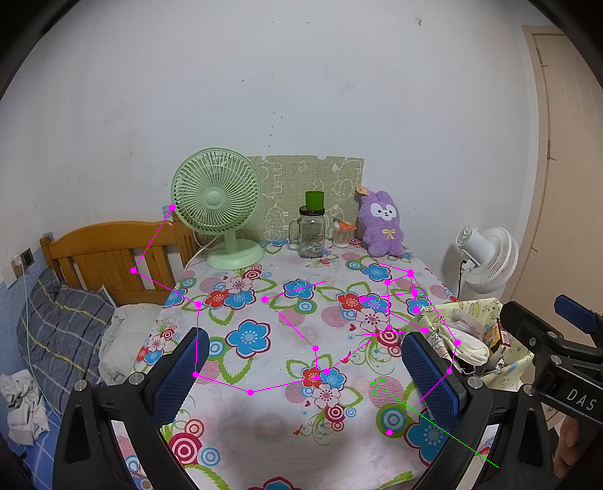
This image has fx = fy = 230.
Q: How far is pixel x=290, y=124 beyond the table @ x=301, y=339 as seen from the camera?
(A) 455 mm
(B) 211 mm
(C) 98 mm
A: (B) 211 mm
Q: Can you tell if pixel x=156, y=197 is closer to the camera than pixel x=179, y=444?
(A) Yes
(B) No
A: (B) No
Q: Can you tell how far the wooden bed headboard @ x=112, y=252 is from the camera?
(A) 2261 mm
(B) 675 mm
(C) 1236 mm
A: (B) 675 mm
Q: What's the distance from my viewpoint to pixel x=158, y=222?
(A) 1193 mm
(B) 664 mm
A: (B) 664 mm
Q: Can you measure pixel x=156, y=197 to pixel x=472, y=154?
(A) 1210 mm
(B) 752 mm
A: (A) 1210 mm
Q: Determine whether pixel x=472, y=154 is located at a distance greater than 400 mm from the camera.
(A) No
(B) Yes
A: (B) Yes
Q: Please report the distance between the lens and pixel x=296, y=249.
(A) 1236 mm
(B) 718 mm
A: (B) 718 mm
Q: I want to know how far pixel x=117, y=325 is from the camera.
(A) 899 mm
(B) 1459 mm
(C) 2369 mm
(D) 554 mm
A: (D) 554 mm
